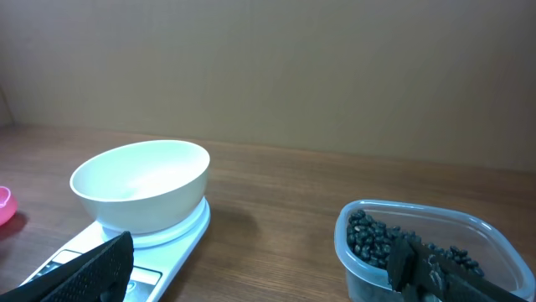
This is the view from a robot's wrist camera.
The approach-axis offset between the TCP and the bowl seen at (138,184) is 272mm.
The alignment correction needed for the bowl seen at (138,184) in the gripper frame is 190mm to the left and 143mm down.
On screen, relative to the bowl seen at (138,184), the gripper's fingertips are lower.
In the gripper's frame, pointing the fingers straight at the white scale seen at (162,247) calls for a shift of 124mm to the left and 168mm down.
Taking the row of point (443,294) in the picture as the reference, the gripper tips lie above it.
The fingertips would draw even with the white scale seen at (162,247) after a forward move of 173mm.
